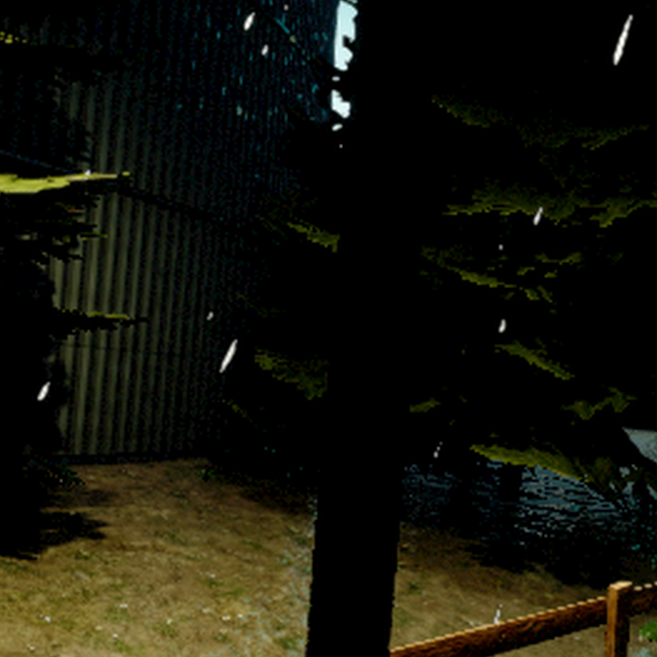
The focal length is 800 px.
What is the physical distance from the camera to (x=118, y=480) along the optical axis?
9.06 metres

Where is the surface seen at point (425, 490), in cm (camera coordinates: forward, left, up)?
(1071, -137, -222)

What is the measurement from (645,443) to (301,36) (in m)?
13.8

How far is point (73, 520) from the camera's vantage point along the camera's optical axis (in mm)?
7543

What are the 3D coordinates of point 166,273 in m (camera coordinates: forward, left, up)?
(10.42, 1.81, 0.63)

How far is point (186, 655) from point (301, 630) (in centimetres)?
93

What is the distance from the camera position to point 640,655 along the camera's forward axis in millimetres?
6058

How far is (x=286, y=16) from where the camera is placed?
12495mm

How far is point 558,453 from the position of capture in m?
7.96

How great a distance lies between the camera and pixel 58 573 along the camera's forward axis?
20.7 ft

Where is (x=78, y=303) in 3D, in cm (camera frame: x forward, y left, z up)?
(949, 254, 23)

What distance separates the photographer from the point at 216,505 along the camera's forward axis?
8.71 metres

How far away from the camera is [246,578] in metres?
6.81

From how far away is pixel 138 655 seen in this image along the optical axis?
206 inches
